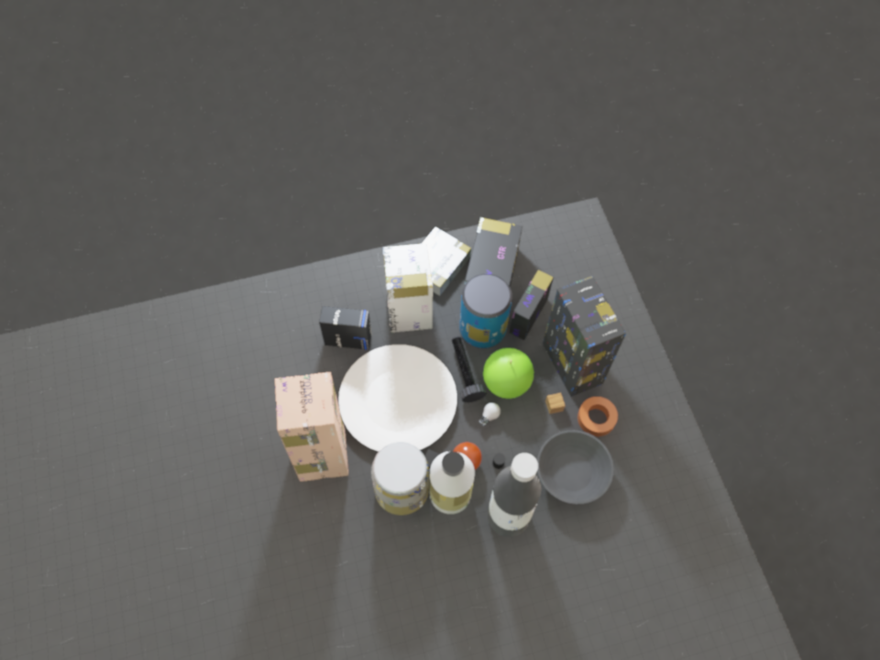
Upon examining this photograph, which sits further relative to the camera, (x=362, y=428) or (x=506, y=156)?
(x=506, y=156)

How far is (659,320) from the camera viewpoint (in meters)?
2.302

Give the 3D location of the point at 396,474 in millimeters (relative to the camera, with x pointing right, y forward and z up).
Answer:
(-58, 1142, -191)

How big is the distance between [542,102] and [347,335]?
5.180 ft

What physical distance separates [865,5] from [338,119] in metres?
1.783

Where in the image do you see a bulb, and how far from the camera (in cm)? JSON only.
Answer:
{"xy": [489, 413], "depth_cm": 127.3}

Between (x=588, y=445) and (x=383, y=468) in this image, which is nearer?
(x=383, y=468)

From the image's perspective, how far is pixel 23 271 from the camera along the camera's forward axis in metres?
2.344

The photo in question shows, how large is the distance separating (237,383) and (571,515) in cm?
53.4

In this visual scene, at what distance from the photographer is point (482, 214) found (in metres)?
2.449

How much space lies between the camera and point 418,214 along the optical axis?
2.445 metres

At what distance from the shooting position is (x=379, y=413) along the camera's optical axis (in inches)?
50.73

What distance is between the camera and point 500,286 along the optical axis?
1.268 meters

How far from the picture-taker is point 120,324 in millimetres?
1354

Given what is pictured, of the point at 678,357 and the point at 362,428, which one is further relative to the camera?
the point at 678,357

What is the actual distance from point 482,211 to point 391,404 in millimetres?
1258

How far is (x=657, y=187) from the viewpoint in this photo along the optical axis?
2499 mm

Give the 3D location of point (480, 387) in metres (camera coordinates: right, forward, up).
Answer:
(0.061, 1.279, -0.085)
